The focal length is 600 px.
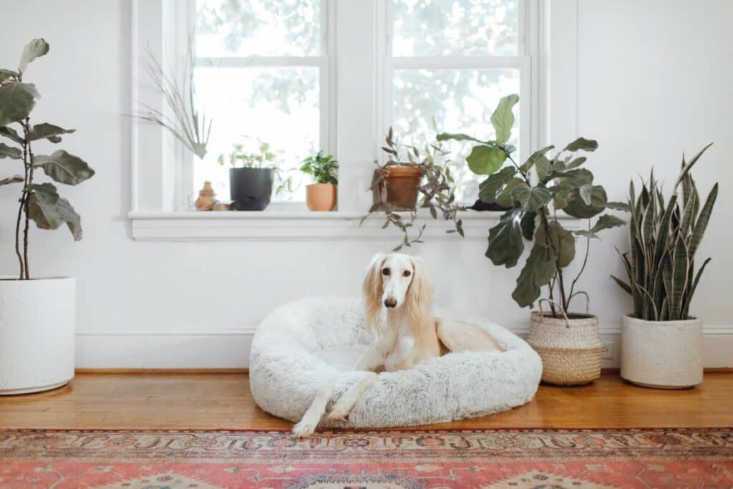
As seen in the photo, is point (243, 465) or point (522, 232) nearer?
point (243, 465)

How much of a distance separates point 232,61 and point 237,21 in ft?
0.75

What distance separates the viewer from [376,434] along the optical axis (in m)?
1.93

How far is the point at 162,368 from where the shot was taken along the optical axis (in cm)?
296

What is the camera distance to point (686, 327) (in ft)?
8.54

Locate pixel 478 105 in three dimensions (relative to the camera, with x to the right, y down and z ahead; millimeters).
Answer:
(609, -755, 3266)

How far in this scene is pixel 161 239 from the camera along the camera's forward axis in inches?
117

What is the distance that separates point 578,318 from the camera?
9.21 ft

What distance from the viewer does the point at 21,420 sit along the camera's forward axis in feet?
6.84

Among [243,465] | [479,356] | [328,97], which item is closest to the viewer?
[243,465]

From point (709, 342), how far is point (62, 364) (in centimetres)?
305

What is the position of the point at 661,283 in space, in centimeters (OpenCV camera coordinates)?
(131, 17, 267)

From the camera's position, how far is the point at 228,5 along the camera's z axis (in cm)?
327

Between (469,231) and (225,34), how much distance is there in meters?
1.69

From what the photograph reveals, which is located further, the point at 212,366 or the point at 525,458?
the point at 212,366

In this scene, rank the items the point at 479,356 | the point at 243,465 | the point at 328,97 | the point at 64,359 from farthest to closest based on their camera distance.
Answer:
1. the point at 328,97
2. the point at 64,359
3. the point at 479,356
4. the point at 243,465

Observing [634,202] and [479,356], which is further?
[634,202]

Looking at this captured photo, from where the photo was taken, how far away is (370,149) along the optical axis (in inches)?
120

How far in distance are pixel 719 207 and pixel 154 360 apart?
2.91 meters

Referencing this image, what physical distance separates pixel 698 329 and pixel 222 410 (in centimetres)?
205

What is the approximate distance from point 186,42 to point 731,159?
2.88 meters

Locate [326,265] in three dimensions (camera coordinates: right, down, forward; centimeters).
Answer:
(-20, 11, 302)

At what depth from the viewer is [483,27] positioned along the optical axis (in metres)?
3.26
